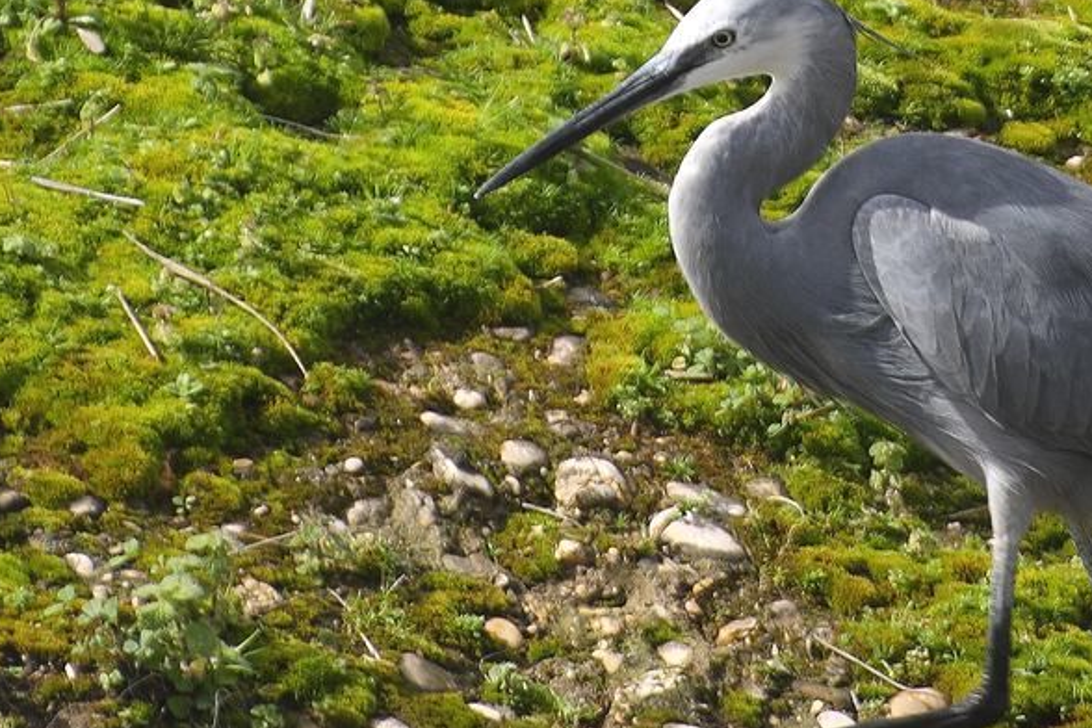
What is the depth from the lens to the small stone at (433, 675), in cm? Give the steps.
Edge pixels: (399, 657), (461, 690)
Actual span parallel to the image plane ≈ 17.3 cm
Span in pixels = sqrt((461 - 399)^2 + (690 - 657)^2) = 70 px
Focal length ≈ 4270 px
Distance = focal length * actual span / span in pixels = 4270 * 17.3 / 70 = 1055.3 cm
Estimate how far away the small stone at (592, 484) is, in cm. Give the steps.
Edge pixels: (553, 488), (629, 488)
Actual span parallel to the image plane ≈ 21.5 cm
Span in pixels = 629 - 553 = 76 px
Distance = focal length * actual span / span in pixels = 4270 * 21.5 / 76 = 1208.0 cm
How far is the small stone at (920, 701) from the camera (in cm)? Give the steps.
Edge pixels: (886, 707), (946, 698)
Actual span parallel to the image plane ≈ 15.7 cm
Span in pixels = sqrt((946 - 886)^2 + (707 - 698)^2) = 61 px
Distance = focal length * actual span / span in pixels = 4270 * 15.7 / 61 = 1099.0 cm
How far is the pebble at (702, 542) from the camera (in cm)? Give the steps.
Edge pixels: (661, 529), (746, 558)
Actual span parallel to the image plane ≈ 24.9 cm
Span in pixels = sqrt((746 - 661)^2 + (558 - 529)^2) = 90 px
Distance = focal length * actual span / span in pixels = 4270 * 24.9 / 90 = 1181.4 cm
